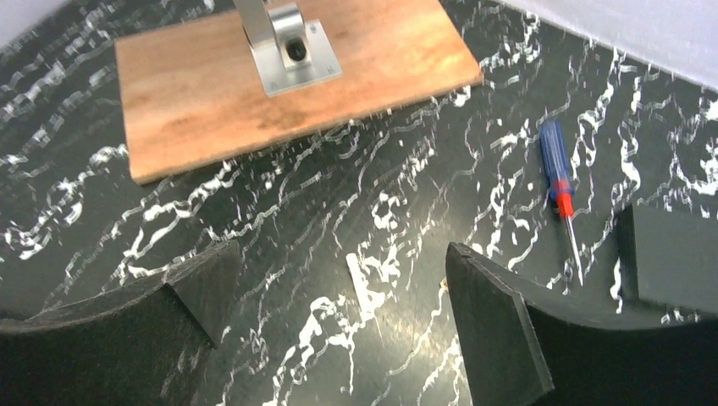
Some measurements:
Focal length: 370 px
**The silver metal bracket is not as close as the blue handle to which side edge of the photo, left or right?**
right

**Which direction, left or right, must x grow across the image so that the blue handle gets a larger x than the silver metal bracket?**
right

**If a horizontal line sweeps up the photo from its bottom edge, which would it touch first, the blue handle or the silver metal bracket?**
the blue handle

